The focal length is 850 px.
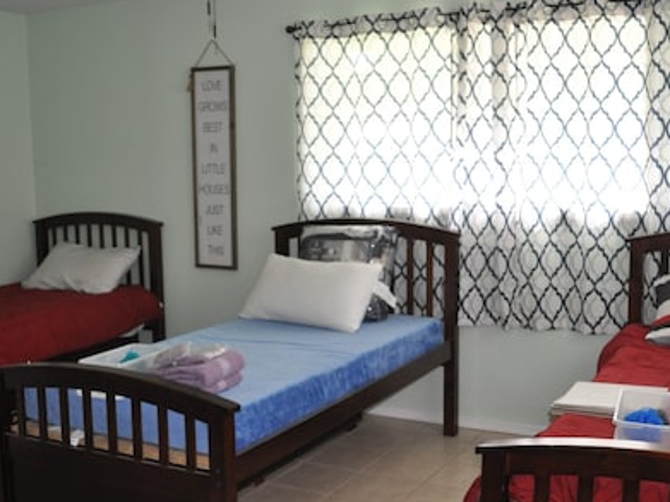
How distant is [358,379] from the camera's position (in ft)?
11.4

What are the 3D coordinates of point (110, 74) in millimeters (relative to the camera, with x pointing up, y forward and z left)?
(1124, 5395, 1429)

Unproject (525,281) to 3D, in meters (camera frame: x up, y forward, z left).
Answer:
(-0.15, 4.21, -0.95)

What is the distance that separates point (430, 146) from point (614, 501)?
100 inches

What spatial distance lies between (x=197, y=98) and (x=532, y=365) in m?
2.46

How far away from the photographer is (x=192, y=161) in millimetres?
5117

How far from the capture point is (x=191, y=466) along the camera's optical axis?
2.65 meters

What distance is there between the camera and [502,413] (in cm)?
441

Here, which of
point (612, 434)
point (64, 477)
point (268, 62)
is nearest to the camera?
point (612, 434)

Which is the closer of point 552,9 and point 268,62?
point 552,9

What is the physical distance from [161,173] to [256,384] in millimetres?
2561

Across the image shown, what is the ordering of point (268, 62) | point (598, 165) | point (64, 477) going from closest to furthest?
point (64, 477)
point (598, 165)
point (268, 62)

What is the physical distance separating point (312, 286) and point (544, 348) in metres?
1.22

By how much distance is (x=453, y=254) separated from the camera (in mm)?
4235

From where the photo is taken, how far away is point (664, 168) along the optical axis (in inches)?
152

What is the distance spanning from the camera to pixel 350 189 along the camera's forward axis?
15.1 feet

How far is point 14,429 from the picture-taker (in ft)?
10.1

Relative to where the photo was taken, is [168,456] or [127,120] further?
[127,120]

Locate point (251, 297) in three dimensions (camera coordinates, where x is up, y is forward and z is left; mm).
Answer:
(-232, 4249, 421)

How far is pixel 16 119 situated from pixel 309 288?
9.17ft

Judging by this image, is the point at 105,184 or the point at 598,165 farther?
the point at 105,184

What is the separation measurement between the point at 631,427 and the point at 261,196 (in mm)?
3060

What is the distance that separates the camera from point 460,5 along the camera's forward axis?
428 centimetres
